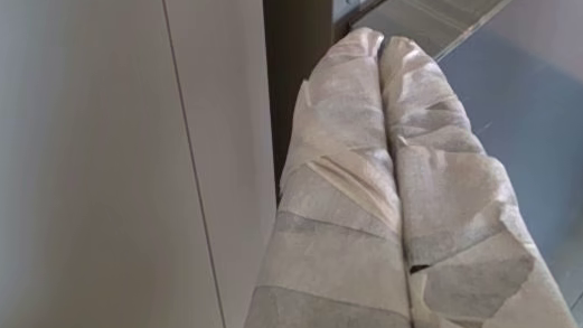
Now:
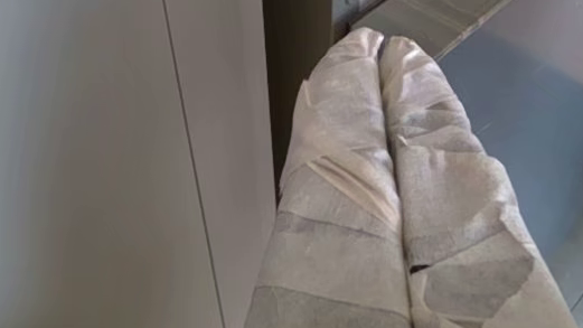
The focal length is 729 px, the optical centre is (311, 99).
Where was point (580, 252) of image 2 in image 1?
[580, 251]
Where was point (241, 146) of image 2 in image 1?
[241, 145]
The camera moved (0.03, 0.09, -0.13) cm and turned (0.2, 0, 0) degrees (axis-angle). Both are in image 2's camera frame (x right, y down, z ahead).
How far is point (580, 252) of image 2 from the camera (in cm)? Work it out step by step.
Same point in image 1: (580, 251)
Lens distortion: small
With the camera's turn undone = (580, 251) rotated by (-0.2, 0, 0) degrees = (580, 254)
Disparity in y = 254 − 252 = 2 px, too small to triangulate
Depth by eye ≈ 120.1 cm
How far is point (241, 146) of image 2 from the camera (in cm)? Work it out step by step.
Same point in image 1: (241, 145)
Lens distortion: small
With the camera's turn undone = (241, 145) rotated by (-0.2, 0, 0) degrees = (241, 148)
Disparity in y = 148 − 146 = 2 px, too small to triangulate
Depth by eye ≈ 43.8 cm
